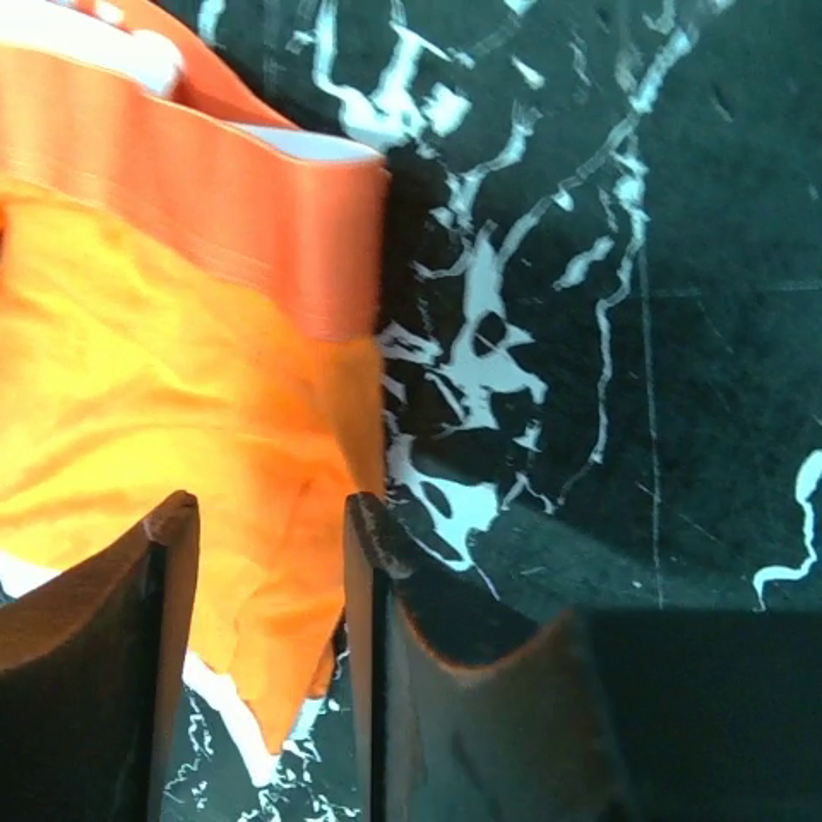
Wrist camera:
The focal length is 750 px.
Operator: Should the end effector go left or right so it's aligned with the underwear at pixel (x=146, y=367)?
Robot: I'd say left.
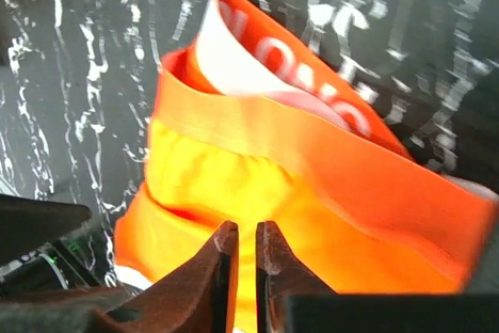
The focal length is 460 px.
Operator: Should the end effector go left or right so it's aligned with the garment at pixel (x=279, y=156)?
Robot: I'd say right.
